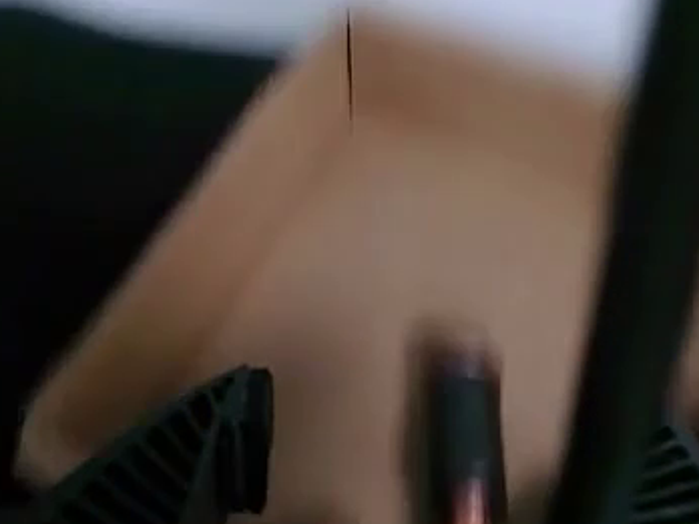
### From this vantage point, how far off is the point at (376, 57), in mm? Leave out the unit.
282

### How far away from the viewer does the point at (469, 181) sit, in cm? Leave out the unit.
29

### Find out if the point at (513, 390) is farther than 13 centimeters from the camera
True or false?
True

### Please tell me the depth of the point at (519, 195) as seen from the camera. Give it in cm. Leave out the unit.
28

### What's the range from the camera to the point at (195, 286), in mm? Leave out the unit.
252

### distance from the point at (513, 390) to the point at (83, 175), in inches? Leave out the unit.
6

